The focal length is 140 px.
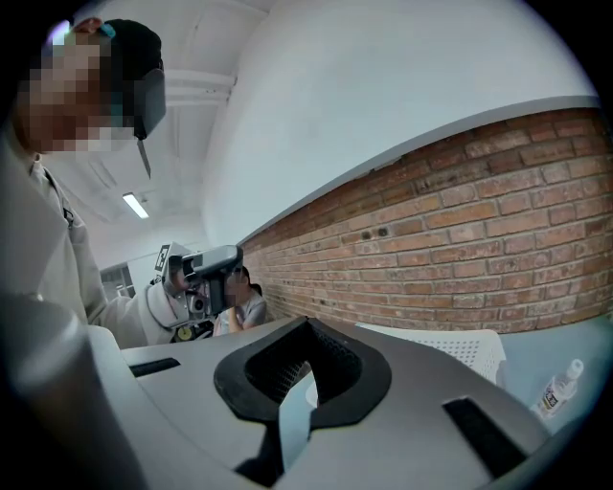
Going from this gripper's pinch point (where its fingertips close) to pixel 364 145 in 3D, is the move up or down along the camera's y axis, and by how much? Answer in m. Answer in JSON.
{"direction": "up", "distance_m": 0.344}

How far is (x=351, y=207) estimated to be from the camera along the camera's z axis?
23.42 inches

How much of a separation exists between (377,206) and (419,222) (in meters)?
0.162

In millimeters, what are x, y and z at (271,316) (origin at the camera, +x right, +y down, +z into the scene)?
(-443, 903, 1677)

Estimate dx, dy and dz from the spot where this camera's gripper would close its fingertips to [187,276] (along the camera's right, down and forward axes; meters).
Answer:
(-0.180, -0.003, 0.079)

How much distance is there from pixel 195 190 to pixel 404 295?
152.20 inches

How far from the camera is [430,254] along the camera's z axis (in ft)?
1.340

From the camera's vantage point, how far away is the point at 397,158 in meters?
0.404

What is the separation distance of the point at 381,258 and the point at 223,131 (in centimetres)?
177.6

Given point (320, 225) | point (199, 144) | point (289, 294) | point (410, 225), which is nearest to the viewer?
point (410, 225)

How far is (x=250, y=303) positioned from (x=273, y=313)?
674 millimetres

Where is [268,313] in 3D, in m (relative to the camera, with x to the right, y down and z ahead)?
(-0.489, 0.885, 1.715)

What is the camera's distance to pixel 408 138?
0.272 meters

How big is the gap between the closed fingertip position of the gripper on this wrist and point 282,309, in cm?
142.2

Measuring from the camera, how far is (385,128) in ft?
0.992

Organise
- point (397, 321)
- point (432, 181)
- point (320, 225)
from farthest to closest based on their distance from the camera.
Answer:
1. point (320, 225)
2. point (397, 321)
3. point (432, 181)

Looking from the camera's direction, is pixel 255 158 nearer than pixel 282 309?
Yes

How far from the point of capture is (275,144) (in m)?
0.637

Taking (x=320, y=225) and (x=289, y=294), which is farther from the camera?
(x=289, y=294)

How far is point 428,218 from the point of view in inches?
15.42

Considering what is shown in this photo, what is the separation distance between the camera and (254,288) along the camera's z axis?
1178 mm

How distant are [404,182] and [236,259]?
0.545 m

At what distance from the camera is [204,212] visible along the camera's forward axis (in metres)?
2.809

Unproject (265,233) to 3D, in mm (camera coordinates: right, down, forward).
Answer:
(-356, -90, 1222)

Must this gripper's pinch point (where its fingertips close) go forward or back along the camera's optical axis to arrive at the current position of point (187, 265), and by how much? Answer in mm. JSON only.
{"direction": "forward", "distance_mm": 81}

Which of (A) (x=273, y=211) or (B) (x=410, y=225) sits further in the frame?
(A) (x=273, y=211)

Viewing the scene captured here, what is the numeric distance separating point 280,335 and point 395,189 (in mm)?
556
